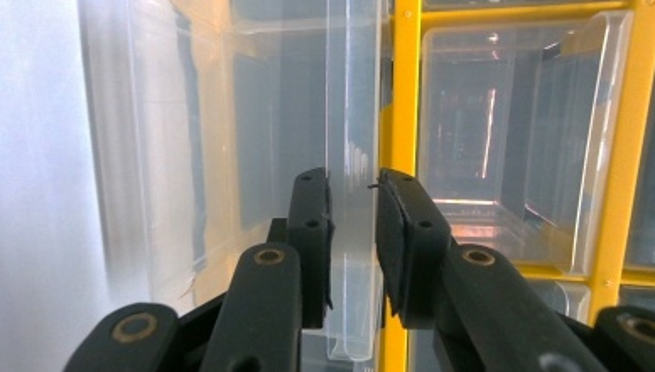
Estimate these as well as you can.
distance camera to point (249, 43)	19 centimeters
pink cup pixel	Not in view
